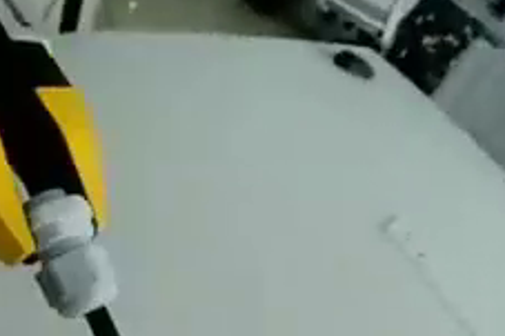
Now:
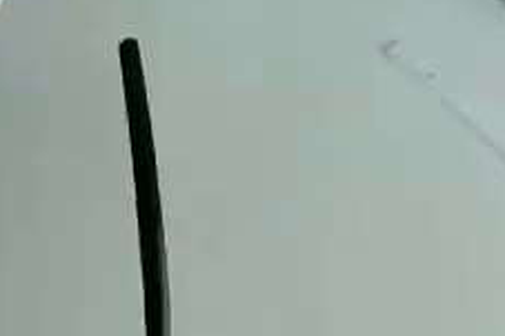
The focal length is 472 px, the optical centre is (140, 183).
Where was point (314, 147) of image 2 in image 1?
[298, 322]
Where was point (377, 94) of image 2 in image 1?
[365, 271]
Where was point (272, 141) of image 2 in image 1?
[262, 312]
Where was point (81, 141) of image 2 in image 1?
hidden
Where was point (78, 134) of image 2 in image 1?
hidden
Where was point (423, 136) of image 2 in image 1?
[399, 316]
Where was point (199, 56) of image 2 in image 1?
[210, 215]
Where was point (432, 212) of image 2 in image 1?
out of view
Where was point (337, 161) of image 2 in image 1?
out of view
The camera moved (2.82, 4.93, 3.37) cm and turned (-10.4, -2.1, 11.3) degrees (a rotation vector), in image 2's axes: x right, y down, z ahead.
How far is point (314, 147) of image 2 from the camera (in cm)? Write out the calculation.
In image 1: (298, 322)
Lens distortion: too large to triangulate
Estimated depth ≈ 36.0 cm
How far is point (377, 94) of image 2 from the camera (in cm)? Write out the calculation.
In image 1: (365, 271)
Lens distortion: too large to triangulate
Estimated depth ≈ 42.3 cm
